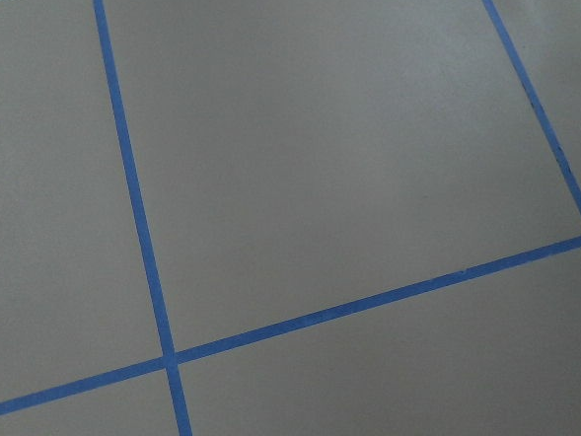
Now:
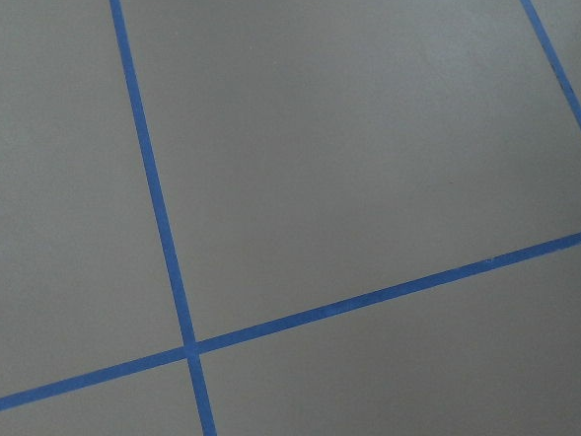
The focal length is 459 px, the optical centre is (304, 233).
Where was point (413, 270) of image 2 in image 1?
[389, 282]
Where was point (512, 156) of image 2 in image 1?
[484, 171]
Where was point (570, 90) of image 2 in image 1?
[540, 108]
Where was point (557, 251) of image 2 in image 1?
[528, 263]
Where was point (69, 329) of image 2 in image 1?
[49, 340]
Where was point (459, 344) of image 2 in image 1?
[433, 354]
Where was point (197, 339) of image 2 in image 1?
[176, 349]
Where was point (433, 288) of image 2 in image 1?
[408, 299]
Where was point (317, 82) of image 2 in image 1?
[297, 99]
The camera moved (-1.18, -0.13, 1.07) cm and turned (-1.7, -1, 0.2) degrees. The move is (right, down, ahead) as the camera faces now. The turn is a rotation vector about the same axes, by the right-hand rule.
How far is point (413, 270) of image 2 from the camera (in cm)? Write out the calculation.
Same point in image 1: (389, 282)
Lens distortion: small
Corrected for the turn = (389, 282) rotated by (1.7, 1, -0.2) degrees = (397, 268)
Shift in x = 397 - 413 = -16 px
Pixels from centre = 397 - 304 = 93 px
Depth = (focal length × move right - pixels from centre × move ahead) / shift = (459 × (-1.18) - 93 × 1.07) / (-16) = (-541.62 - 99.51) / (-16) = -641.13 / (-16) = 40.1 cm
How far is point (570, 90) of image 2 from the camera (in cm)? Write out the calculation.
Same point in image 1: (540, 108)
Lens distortion: small
Corrected for the turn = (540, 108) rotated by (1.7, 1, -0.2) degrees = (552, 91)
Shift in x = 552 - 570 = -18 px
Pixels from centre = 552 - 304 = 248 px
Depth = (focal length × move right - pixels from centre × move ahead) / shift = (459 × (-1.18) - 248 × 1.07) / (-18) = (-541.62 - 265.36) / (-18) = -806.98 / (-18) = 44.8 cm
